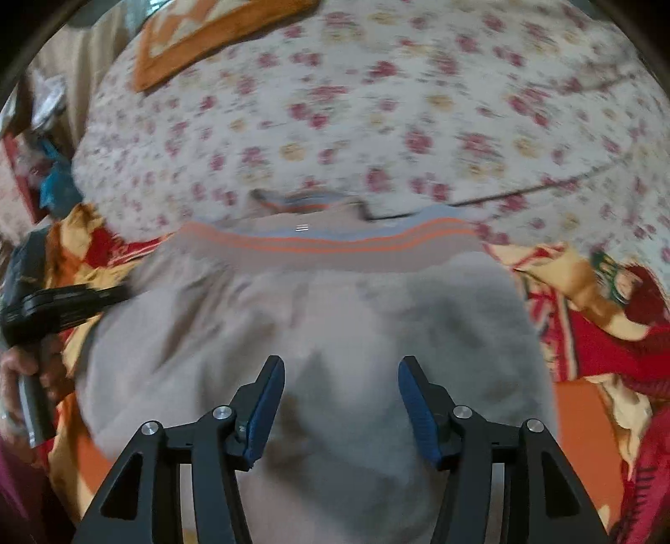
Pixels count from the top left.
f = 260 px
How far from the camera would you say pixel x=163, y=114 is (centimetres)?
From the viewpoint of this photo, pixel x=163, y=114 is 29.7 cm away.
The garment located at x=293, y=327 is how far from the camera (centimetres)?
The z-distance from the camera to the garment located at x=293, y=327 is 16.2 cm.
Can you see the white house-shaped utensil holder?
no
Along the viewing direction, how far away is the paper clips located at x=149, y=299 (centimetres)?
I can't tell, because I don't see any paper clips.
